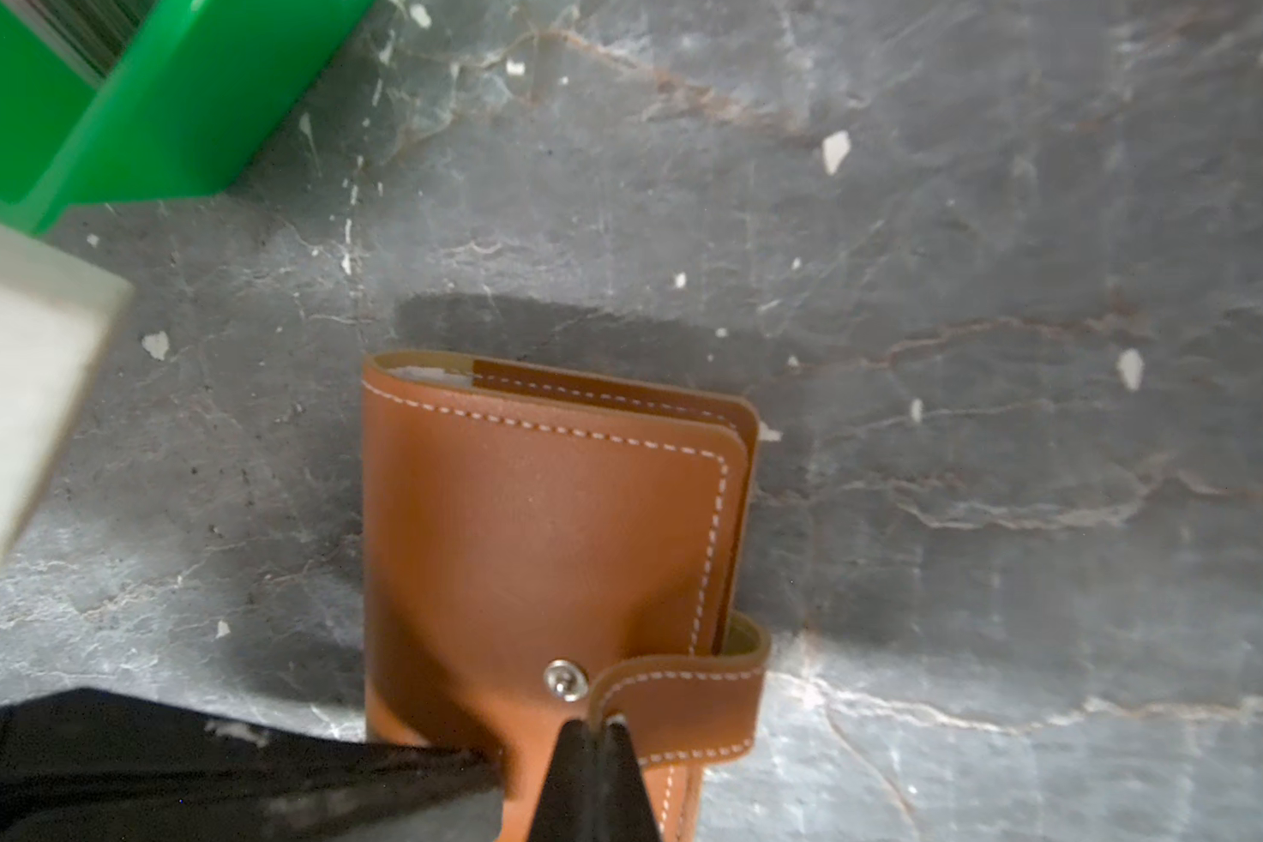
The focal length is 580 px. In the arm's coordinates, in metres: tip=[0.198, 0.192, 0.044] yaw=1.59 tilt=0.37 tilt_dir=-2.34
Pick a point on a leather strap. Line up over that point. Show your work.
Leather strap: pixel (684, 699)
Going straight down, the gripper lands at: (610, 688)
Gap right in the picture ≈ 0.015 m
Gap up in the picture ≈ 0.004 m
Picture right, in the arm's axes = (cos(yaw), sin(yaw)) = (cos(1.59), sin(1.59)) = (-0.019, 1.000)
Picture up, in the arm's axes = (-sin(yaw), cos(yaw)) = (-1.000, -0.019)
Move = gap right × picture right + gap up × picture up = 0.015 × (-0.019, 1.000) + 0.004 × (-1.000, -0.019) = (-0.004, 0.015) m
Target = tip + move = (0.198, 0.192) + (-0.004, 0.015) = (0.194, 0.207) m
Distance to move = √((-0.004)² + 0.015²) = 0.016 m
Lined up before the move (within 0.02 m)? 0.016 < 0.02, so yes
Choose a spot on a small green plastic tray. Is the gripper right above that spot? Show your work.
Small green plastic tray: pixel (164, 109)
Going straight down, the gripper lands at: (610, 688)
Gap right in the picture ≈ -0.068 m
Gap up in the picture ≈ 0.096 m
Picture right, in the arm's axes = (cos(yaw), sin(yaw)) = (cos(1.59), sin(1.59)) = (-0.019, 1.000)
Picture up, in the arm's axes = (-sin(yaw), cos(yaw)) = (-1.000, -0.019)
Move = gap right × picture right + gap up × picture up = -0.068 × (-0.019, 1.000) + 0.096 × (-1.000, -0.019) = (-0.095, -0.070) m
Target = tip + move = (0.198, 0.192) + (-0.095, -0.070) = (0.103, 0.122) m
Distance to move = √((-0.095)² + (-0.070)²) = 0.118 m
Lined up (within 0.02 m)? 0.118 ≥ 0.02, so no
